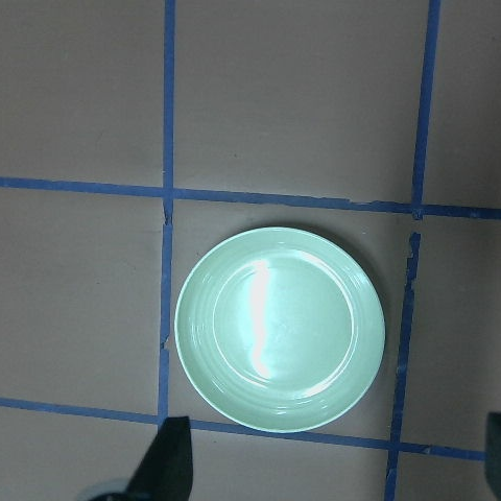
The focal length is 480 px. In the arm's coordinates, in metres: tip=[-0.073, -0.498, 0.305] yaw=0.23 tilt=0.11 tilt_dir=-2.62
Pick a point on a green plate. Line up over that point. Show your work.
Green plate: at (279, 330)
Going straight down, the gripper lands at: (343, 268)
Error right in the image: about -0.063 m
Error up in the image: about -0.064 m
Image right, in the arm's axes = (cos(yaw), sin(yaw)) = (cos(0.23), sin(0.23)) = (0.974, 0.228)
Image up, in the arm's axes = (-sin(yaw), cos(yaw)) = (-0.228, 0.974)
Move = error right * image right + error up * image up = -0.063 * (0.974, 0.228) + (-0.064) * (-0.228, 0.974) = (-0.047, -0.077) m
Target = tip + move = (-0.073, -0.498) + (-0.047, -0.077) = (-0.120, -0.575) m
Length of the move = sqrt((-0.047)^2 + (-0.077)^2) = 0.090 m
Lined up to begin with (within 0.02 m)? 0.090 >= 0.02, so no
